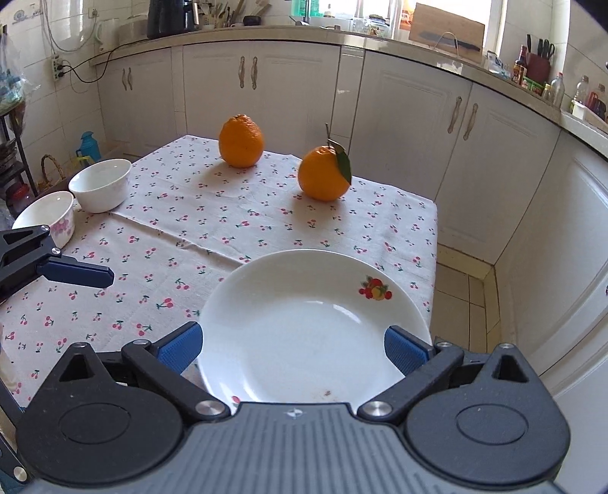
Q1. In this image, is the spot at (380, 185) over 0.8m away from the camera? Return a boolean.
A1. False

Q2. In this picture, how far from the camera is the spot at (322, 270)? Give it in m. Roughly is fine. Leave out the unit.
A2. 0.27

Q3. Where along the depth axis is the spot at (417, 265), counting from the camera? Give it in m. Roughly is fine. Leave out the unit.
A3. 0.34

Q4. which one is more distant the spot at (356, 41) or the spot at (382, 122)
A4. spot at (382, 122)

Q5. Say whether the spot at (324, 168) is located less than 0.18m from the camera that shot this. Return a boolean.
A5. False

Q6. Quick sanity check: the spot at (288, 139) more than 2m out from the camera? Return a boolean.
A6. False

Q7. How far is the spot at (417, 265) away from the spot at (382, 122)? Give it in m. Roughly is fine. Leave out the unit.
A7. 0.78

